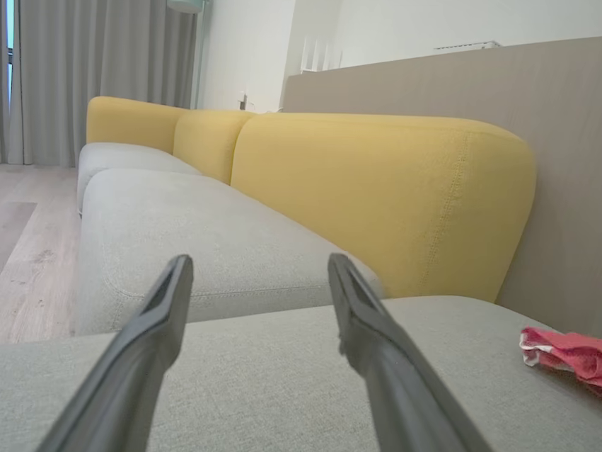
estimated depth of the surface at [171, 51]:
3.11 m
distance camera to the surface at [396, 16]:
1.57 m
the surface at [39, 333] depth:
0.78 m
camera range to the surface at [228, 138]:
1.62 m
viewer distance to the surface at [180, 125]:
2.36 m
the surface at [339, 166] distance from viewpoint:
0.96 m
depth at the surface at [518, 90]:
0.91 m
